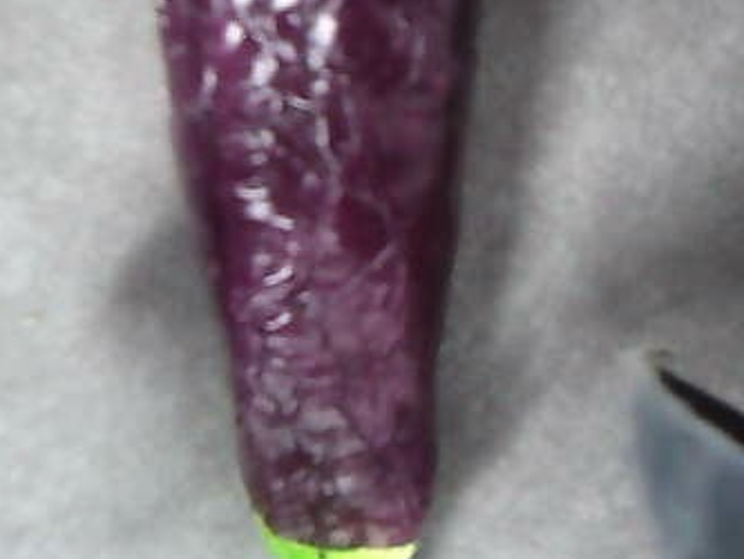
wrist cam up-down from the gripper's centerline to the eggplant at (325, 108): 4.2 cm up
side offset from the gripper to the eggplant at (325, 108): 0.3 cm to the right
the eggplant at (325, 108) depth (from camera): 10.7 cm
